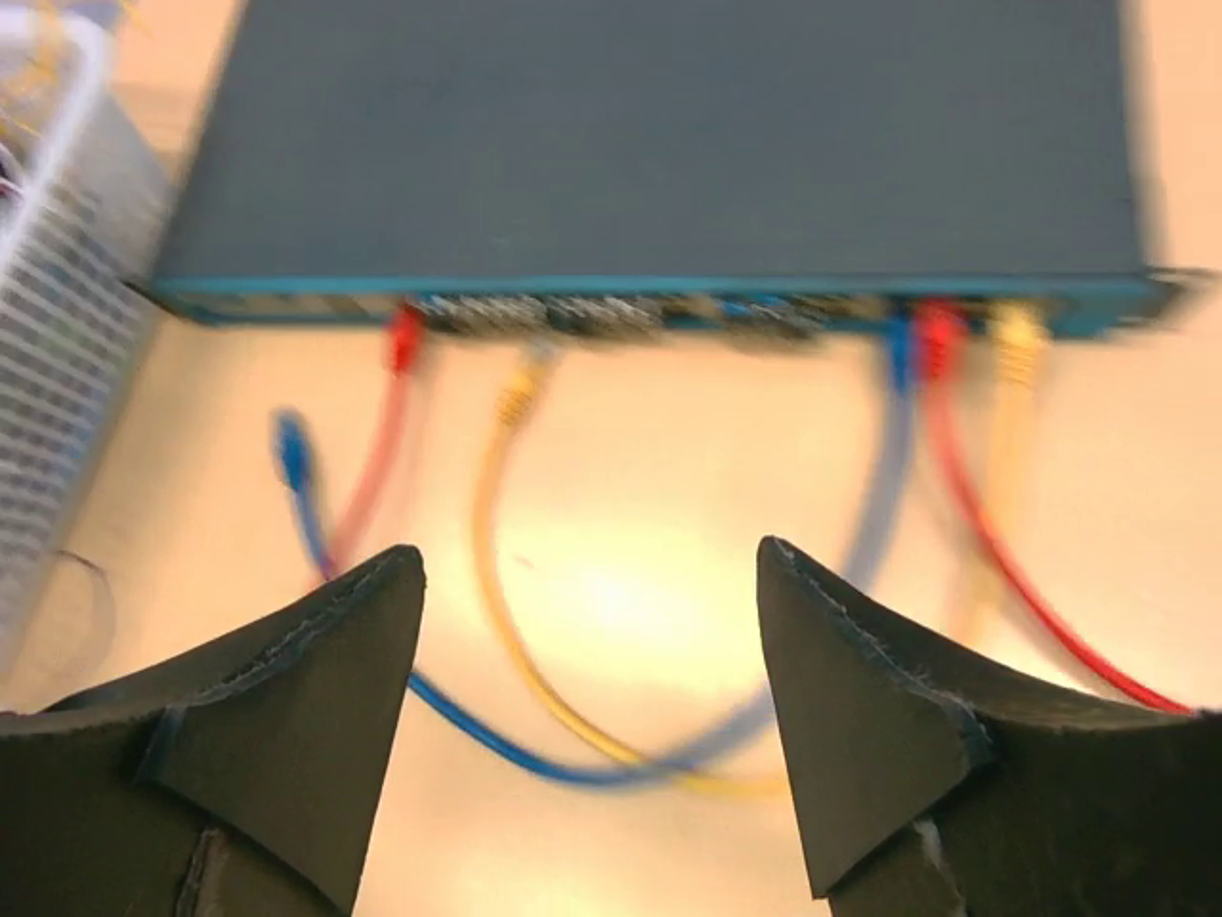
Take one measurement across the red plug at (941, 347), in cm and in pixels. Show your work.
Physical size ≈ 2.9 cm
Edges: (938, 298), (944, 374)
Apparent size = √((944 − 938)² + (374 − 298)²) = 76 px
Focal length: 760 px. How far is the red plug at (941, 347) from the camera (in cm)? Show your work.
Distance from the camera = focal length × physical size / apparent size = 760 × 2.9 / 76 = 29.0 cm
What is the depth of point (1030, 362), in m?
0.279
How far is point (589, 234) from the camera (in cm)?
31.4
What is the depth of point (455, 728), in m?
0.306
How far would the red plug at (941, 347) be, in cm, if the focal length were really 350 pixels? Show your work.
Distance from the camera = focal length × physical size / apparent size = 350 × 2.9 / 76 = 13.4 cm
